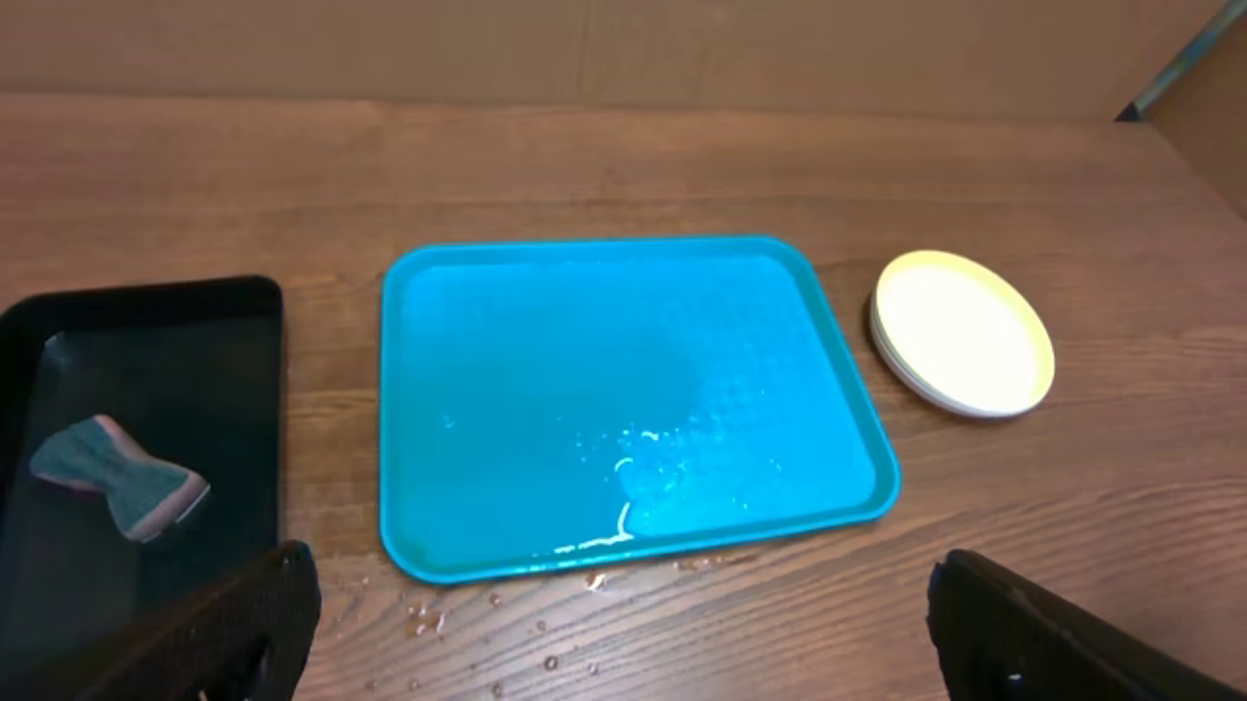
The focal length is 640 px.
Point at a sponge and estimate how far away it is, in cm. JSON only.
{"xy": [117, 483], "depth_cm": 41.2}
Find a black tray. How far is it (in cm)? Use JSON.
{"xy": [186, 370], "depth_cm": 48.7}
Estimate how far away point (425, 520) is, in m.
0.456
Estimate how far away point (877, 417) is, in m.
0.553
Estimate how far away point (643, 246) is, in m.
0.623
